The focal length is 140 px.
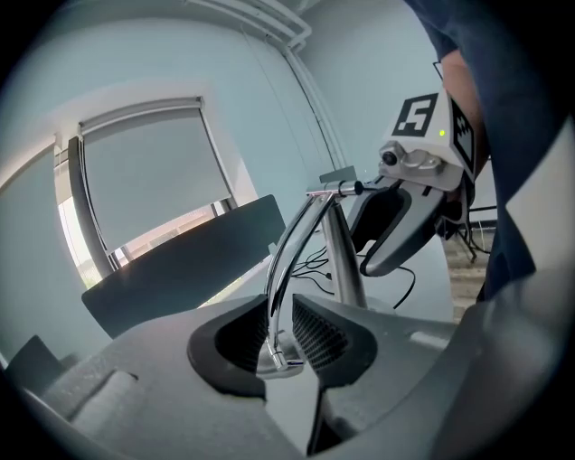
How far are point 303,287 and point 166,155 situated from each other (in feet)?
2.801

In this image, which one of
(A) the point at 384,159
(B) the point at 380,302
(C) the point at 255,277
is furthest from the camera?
(C) the point at 255,277

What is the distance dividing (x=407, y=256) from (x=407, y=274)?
0.807 feet

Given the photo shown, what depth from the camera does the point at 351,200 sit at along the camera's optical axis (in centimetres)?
98.0

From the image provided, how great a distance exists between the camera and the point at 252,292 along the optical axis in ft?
1.352

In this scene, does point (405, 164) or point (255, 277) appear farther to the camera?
point (255, 277)

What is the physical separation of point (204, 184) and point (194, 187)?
5.7 centimetres

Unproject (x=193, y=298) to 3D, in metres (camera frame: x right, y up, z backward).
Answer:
(-0.313, -0.232, -0.375)

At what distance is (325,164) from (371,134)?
63.9 cm

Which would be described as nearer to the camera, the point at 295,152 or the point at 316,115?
the point at 295,152

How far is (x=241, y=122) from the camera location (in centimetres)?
59.8

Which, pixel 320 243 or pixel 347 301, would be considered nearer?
pixel 347 301

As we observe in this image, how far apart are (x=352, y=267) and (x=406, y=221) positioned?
0.208 feet

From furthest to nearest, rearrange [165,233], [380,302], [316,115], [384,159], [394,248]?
[316,115] → [165,233] → [380,302] → [384,159] → [394,248]

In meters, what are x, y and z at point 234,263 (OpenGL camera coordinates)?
(-0.198, -0.126, -0.484)

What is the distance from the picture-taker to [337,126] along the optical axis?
1240 millimetres

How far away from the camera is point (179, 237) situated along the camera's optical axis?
35.8cm

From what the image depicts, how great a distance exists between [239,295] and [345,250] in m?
0.422

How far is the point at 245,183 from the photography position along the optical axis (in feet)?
2.149

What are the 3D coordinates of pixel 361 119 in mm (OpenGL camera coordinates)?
(769, 1144, -1082)

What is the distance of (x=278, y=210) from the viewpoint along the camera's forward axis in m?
0.628

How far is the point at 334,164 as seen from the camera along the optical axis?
4.291ft

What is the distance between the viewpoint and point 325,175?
907 millimetres
